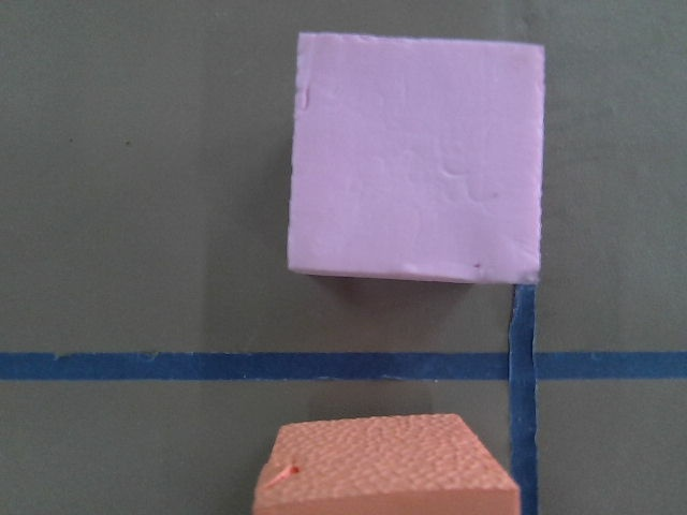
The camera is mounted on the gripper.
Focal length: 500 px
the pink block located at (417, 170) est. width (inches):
2.4
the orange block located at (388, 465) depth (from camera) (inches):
4.9
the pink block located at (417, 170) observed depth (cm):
12.3
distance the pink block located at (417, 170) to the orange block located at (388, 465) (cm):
7.3
